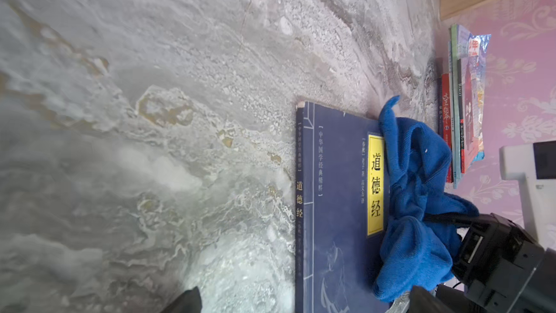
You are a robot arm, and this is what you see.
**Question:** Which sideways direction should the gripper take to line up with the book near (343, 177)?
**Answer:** Right.

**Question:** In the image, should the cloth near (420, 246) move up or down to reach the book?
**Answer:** Up.

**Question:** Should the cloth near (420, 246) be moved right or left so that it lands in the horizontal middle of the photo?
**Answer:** Left.

